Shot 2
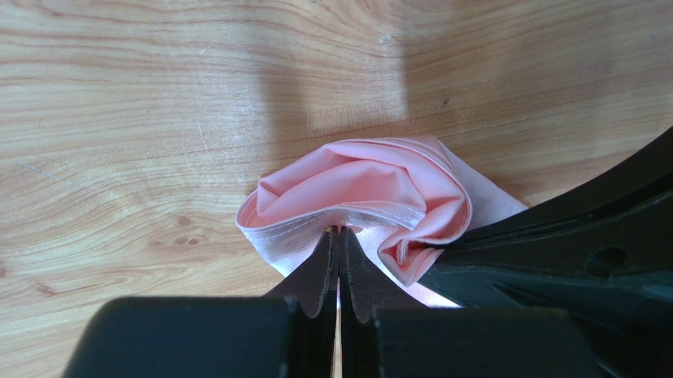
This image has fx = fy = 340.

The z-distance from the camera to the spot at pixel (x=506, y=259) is 4.2 inches.
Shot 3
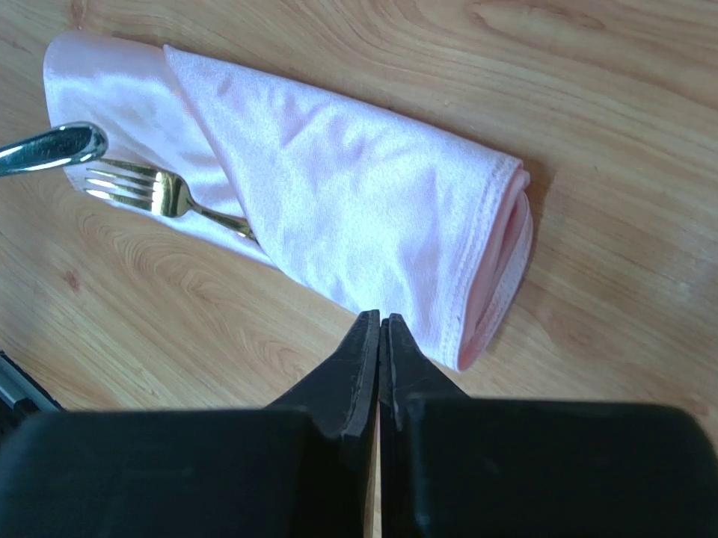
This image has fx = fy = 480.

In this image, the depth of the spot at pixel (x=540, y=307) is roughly 7.5 inches.
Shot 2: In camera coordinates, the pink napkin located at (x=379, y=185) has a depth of 5.1 inches.
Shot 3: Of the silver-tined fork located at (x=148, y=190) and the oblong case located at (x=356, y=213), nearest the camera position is the oblong case.
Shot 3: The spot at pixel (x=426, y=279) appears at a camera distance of 7.3 inches.
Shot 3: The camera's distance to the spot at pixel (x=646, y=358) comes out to 6.9 inches.
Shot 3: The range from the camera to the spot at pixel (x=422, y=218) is 7.2 inches.
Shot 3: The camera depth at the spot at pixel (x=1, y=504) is 1.2 inches.
